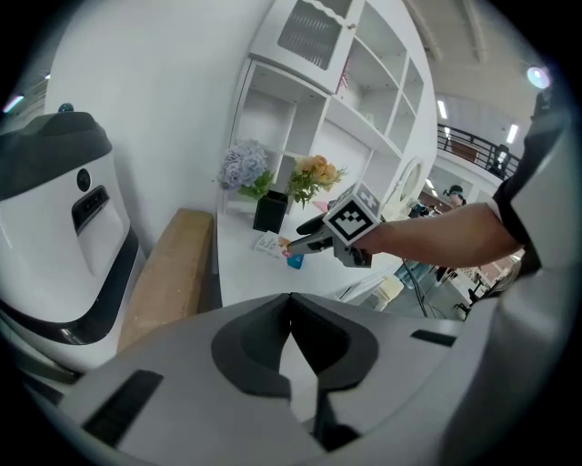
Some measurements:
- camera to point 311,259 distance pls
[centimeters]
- Estimated at 40.0 centimeters.
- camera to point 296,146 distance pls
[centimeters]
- Estimated at 53.9 centimeters.
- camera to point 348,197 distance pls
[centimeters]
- Estimated at 18.5 centimeters.
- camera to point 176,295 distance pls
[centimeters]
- Estimated at 25.5 centimeters.
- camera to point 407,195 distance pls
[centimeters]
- Estimated at 154.2 centimeters.
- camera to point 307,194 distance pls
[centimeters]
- Estimated at 40.4 centimeters.
